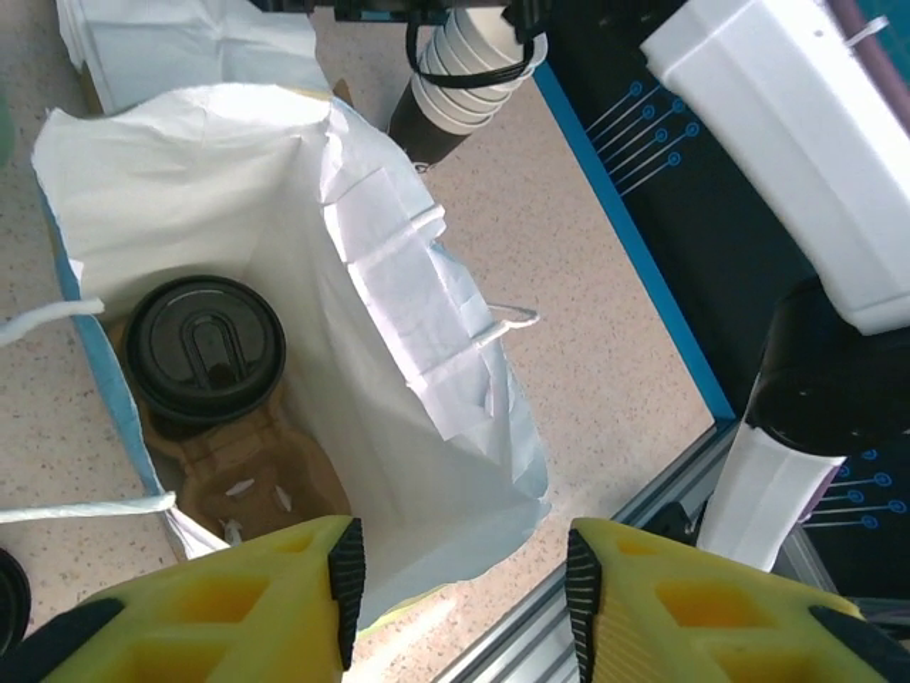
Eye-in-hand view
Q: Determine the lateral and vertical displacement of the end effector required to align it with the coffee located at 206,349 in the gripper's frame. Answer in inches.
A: It's 5.7 in left and 2.8 in down in the gripper's frame.
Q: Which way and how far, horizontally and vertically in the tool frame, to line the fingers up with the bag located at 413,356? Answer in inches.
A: To center the bag located at 413,356 on the tool axis, the gripper moves 1.0 in left and 2.2 in down.
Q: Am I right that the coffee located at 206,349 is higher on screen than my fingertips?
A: Yes.
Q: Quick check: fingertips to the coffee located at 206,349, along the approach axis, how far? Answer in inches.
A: Still 8.0 in.
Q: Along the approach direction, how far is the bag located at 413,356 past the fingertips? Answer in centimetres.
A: Looks like 16.9 cm.
